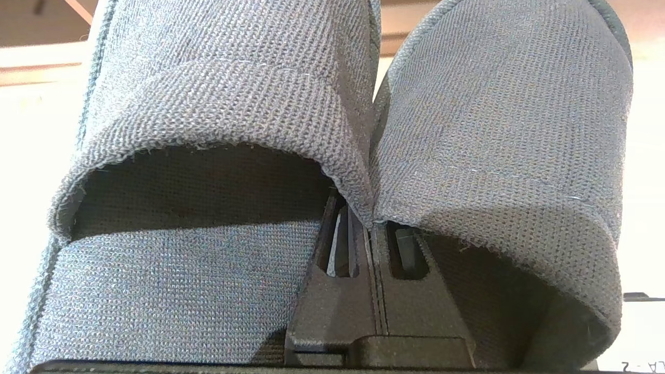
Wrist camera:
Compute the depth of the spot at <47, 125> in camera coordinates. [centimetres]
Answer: 77.1 centimetres, roughly.
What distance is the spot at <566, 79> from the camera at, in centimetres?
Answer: About 12.8 centimetres from the camera.
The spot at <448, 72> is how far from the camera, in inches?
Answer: Roughly 5.3 inches.
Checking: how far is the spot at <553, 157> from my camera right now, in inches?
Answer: Close to 4.3 inches.
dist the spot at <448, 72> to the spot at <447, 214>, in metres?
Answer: It's about 0.065 metres.
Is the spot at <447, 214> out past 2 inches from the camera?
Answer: yes
